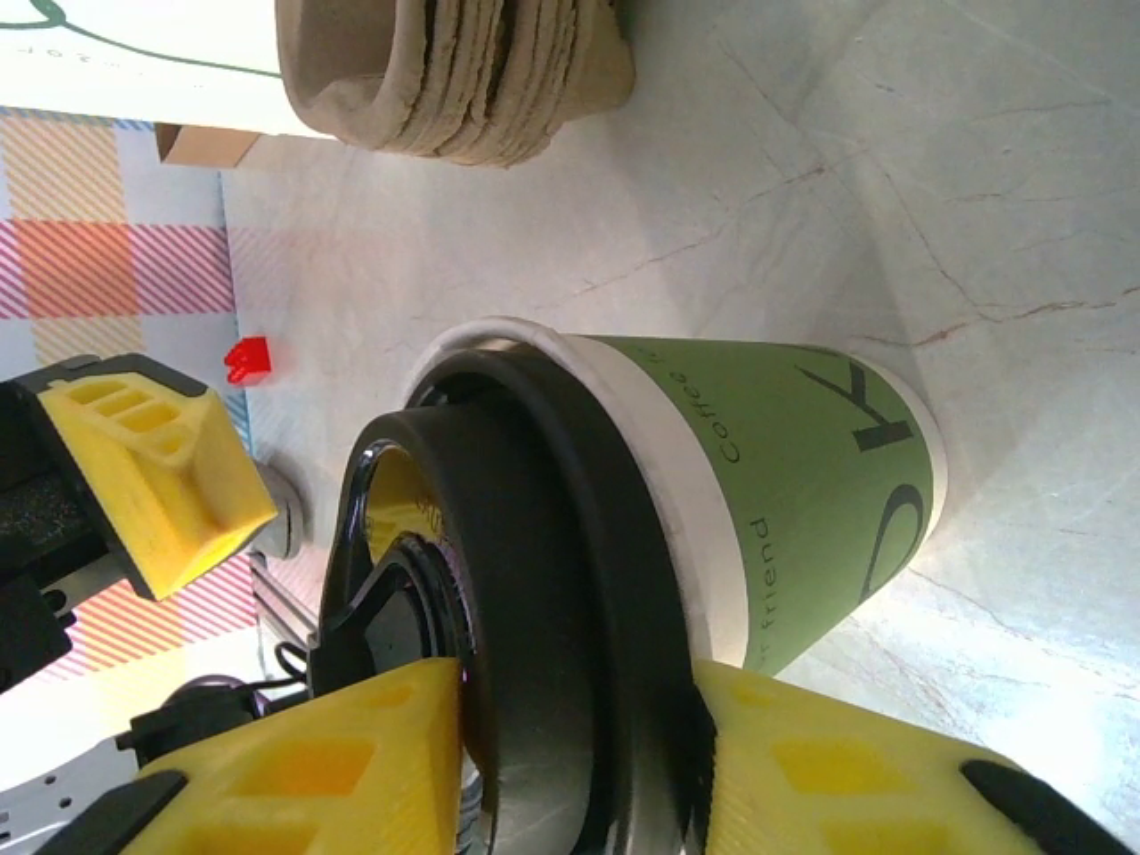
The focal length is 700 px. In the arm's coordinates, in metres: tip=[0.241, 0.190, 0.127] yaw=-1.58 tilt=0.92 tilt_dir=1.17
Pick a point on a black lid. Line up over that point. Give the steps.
Black lid: at (535, 590)
Going straight down, the gripper lands at: (853, 570)
Offset right in the image ≈ 0.003 m
Offset up in the image ≈ 0.017 m, after correcting for the viewing angle (in raw pixels, the point is below the landing spot)
Image right, in the arm's axes = (cos(yaw), sin(yaw)) = (cos(-1.58), sin(-1.58)) = (-0.009, -1.000)
Image up, in the arm's axes = (-sin(yaw), cos(yaw)) = (1.000, -0.009)
Move = offset right × image right + offset up × image up = 0.003 × (-0.009, -1.000) + 0.017 × (1.000, -0.009) = (0.017, -0.003) m
Goal = tip + move = (0.241, 0.190) + (0.017, -0.003) = (0.258, 0.187) m
Distance to move = √(0.017² + (-0.003)²) = 0.017 m
Lined up already (within 0.02 m)? 0.017 < 0.02, so yes
